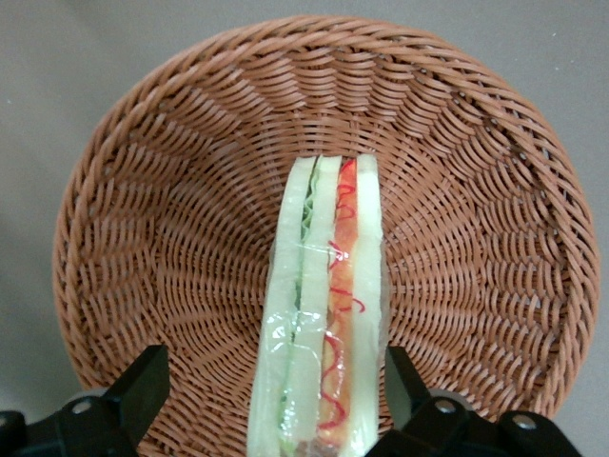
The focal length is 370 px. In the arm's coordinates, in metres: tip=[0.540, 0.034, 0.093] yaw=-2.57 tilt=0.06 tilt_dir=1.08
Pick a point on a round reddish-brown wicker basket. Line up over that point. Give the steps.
Round reddish-brown wicker basket: pixel (169, 208)
Where the gripper would land: (279, 351)
Offset right in the picture ≈ -0.080 m
Offset up in the picture ≈ 0.054 m
Picture right, in the arm's axes = (cos(yaw), sin(yaw)) = (cos(-2.57), sin(-2.57)) = (-0.841, -0.541)
Picture up, in the arm's axes = (-sin(yaw), cos(yaw)) = (0.541, -0.841)
Move = offset right × picture right + offset up × picture up = -0.080 × (-0.841, -0.541) + 0.054 × (0.541, -0.841) = (0.096, -0.002) m
Target = tip + move = (0.540, 0.034) + (0.096, -0.002) = (0.636, 0.032) m
Length of the move = √(0.096² + (-0.002)²) = 0.096 m
Lined up before the move (within 0.02 m)? 0.096 ≥ 0.02, so no
